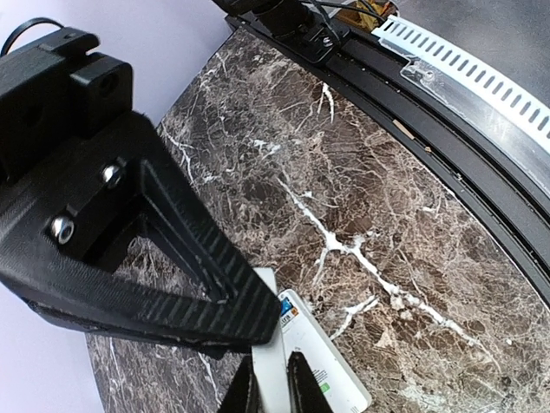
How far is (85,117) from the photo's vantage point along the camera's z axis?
0.070 metres

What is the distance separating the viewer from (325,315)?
26.2 cm

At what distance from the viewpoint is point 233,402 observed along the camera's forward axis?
63 mm

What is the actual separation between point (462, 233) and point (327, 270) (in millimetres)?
127

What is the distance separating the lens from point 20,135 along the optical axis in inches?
2.11

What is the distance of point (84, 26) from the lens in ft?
1.282

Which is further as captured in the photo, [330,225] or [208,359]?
[208,359]

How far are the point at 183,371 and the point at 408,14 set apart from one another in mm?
536

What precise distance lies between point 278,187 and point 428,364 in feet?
0.772

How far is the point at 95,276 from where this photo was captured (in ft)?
0.204

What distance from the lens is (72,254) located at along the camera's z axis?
6.8cm

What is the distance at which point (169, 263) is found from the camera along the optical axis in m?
0.411

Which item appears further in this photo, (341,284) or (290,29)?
(290,29)

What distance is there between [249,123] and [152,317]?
349mm

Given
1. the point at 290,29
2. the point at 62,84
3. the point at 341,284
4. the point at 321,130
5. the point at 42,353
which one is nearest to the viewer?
the point at 62,84

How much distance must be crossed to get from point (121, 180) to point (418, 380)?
0.826 feet

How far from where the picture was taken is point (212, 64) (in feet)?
1.590

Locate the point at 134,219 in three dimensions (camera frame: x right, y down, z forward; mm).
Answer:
(-51, 5, 100)

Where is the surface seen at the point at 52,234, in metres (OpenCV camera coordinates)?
(-0.056, 0.007, 0.060)

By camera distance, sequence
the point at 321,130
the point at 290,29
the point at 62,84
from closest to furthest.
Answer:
the point at 62,84, the point at 321,130, the point at 290,29

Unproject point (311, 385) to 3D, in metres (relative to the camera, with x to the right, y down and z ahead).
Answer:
(0.010, 0.048, 0.070)

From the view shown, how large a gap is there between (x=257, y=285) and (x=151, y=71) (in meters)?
0.590

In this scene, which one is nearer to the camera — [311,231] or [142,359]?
[311,231]
